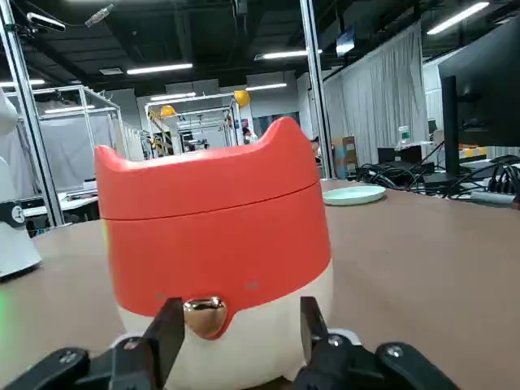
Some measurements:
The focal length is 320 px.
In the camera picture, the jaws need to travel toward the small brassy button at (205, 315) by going down.
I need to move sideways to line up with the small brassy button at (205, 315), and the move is 1 inch to the left.
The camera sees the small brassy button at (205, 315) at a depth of 7 inches.
